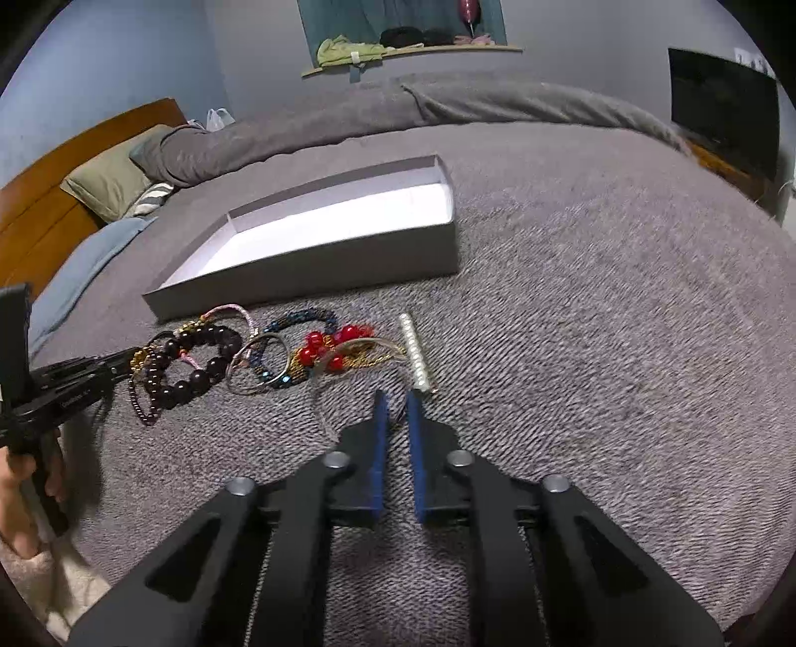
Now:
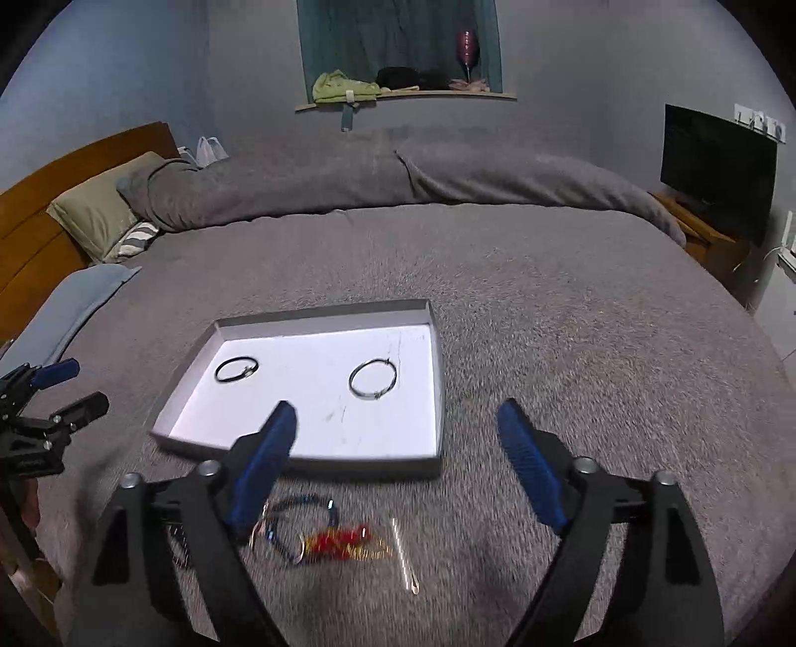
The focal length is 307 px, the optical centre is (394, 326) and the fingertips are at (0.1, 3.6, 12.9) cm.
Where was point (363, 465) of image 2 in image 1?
[370, 246]
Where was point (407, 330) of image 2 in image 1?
[418, 188]
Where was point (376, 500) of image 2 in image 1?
[383, 302]
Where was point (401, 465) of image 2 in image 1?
[412, 244]
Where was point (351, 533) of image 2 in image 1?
[350, 329]
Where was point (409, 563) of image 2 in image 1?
[425, 358]
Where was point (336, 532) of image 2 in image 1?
[331, 337]
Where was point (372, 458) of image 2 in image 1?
[377, 234]
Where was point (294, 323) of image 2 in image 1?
[303, 199]
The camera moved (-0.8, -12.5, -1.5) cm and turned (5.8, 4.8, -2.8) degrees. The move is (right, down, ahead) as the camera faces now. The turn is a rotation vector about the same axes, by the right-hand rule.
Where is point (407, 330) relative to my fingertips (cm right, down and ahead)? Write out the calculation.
Match in image 1: (418, 188)
Lens distortion: too large to triangulate
Depth by eye ≈ 34.7 cm
Right of the camera = (x - centre x) · depth / focal length = (407 - 394) · 34.7 / 307 = 1.5 cm
Down from the camera = (y - centre y) · depth / focal length = (330 - 326) · 34.7 / 307 = 0.5 cm
Offset = (right, down, depth) - fingertips = (1.5, 0.5, 34.7) - (0.1, 3.6, 12.9) = (1.4, -3.1, 21.8) cm
Would closing now pinch that exact spot? no
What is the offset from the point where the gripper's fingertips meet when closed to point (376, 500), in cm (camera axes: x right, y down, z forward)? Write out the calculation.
Match in image 1: (383, 302)
Lens distortion: too large to triangulate
Depth by eye ≈ 20.0 cm
Right of the camera ≈ -1.3 cm
Down from the camera ≈ 12.9 cm
Offset = (right, down, depth) - fingertips = (-1.3, 12.9, 20.0) - (0.1, 3.6, 12.9) = (-1.4, 9.3, 7.1) cm
Would closing now pinch that exact spot? no
